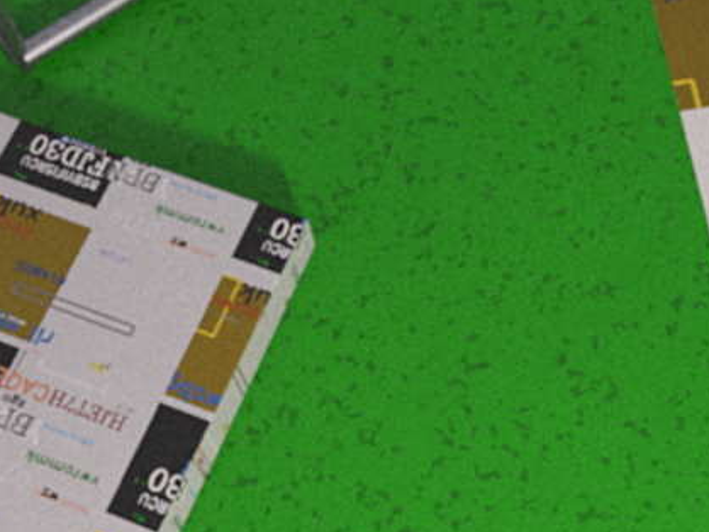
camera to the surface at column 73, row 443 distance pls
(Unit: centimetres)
43.3 centimetres
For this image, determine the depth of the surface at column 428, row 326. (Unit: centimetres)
45.8 centimetres
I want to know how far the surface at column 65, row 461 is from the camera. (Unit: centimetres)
43.1 centimetres
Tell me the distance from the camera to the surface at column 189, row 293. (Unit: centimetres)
44.8 centimetres
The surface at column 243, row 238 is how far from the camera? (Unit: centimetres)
45.4 centimetres
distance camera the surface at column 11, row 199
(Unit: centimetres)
46.7 centimetres
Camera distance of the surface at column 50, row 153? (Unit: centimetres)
47.2 centimetres
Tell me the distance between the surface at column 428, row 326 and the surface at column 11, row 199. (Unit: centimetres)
13.3 centimetres
